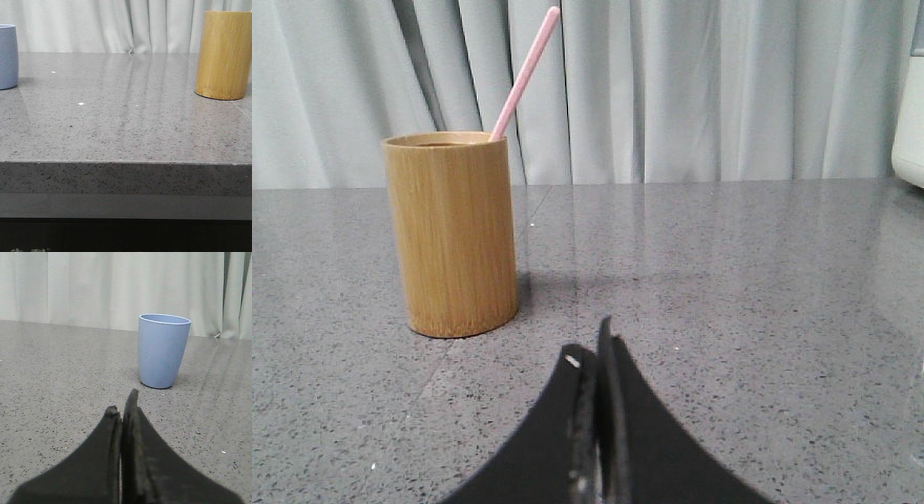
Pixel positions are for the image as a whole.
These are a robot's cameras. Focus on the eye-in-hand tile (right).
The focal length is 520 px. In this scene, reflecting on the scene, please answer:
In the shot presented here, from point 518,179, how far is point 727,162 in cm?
31.4

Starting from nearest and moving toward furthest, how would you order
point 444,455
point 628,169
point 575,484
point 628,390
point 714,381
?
1. point 575,484
2. point 628,390
3. point 444,455
4. point 714,381
5. point 628,169

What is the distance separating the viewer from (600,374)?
0.096 metres

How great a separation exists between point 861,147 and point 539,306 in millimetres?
570

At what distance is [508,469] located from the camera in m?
0.069

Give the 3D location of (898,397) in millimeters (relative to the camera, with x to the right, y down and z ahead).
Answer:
(166, 84, 277)

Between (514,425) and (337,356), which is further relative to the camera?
(337,356)

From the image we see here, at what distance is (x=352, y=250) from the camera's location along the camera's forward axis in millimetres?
534

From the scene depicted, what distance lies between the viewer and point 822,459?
23.7cm

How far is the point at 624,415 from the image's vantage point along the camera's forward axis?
8.2 cm

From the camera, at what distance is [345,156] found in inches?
31.62

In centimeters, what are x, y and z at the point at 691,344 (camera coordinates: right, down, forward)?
(6.9, 6.7, 33.6)

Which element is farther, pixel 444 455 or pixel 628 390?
pixel 444 455

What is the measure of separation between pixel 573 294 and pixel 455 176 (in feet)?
0.472

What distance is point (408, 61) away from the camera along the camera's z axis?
727 mm

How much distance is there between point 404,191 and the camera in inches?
12.78

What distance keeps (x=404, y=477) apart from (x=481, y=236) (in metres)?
0.150
